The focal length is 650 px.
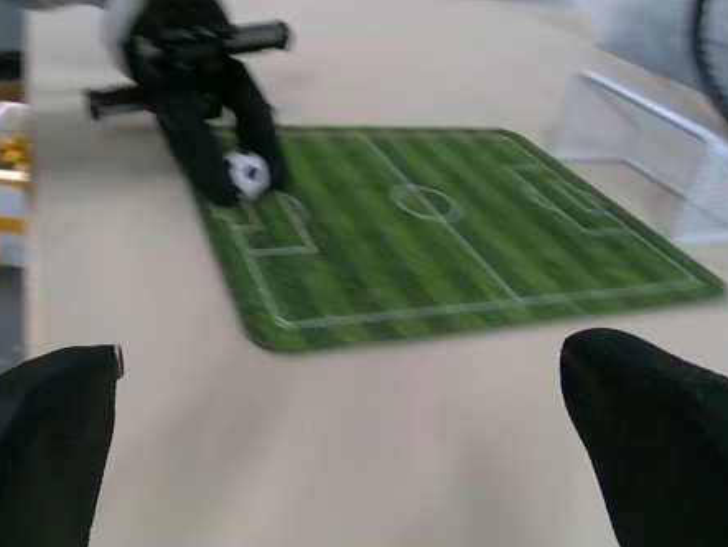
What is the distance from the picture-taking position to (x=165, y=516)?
16.8 cm

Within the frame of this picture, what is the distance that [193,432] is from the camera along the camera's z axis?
196 millimetres

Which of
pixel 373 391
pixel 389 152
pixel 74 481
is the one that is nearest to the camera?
pixel 74 481

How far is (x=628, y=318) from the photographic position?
300 mm

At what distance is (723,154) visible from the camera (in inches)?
13.74

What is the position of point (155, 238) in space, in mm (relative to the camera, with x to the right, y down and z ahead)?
(-93, -16, 288)

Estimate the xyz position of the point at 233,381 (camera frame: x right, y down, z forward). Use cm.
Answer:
(-4.5, 3.7, 22.0)

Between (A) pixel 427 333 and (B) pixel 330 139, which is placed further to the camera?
(B) pixel 330 139

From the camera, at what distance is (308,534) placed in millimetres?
172

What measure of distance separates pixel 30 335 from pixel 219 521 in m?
0.10

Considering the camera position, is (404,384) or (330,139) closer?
(404,384)

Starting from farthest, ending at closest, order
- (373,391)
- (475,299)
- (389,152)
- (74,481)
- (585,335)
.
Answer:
(389,152)
(475,299)
(373,391)
(585,335)
(74,481)

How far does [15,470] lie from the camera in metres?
0.06

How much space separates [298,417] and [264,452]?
20mm

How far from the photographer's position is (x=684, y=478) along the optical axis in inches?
2.87

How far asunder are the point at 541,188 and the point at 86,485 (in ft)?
1.19

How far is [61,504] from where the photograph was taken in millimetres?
74

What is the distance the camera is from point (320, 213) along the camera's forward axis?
1.078 feet

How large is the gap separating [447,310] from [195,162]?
0.457 feet

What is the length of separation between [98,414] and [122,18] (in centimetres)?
30.2

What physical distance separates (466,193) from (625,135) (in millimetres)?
143

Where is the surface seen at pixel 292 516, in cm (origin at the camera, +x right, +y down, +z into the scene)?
(-2.0, 6.7, 17.6)

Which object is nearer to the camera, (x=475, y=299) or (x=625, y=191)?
(x=475, y=299)
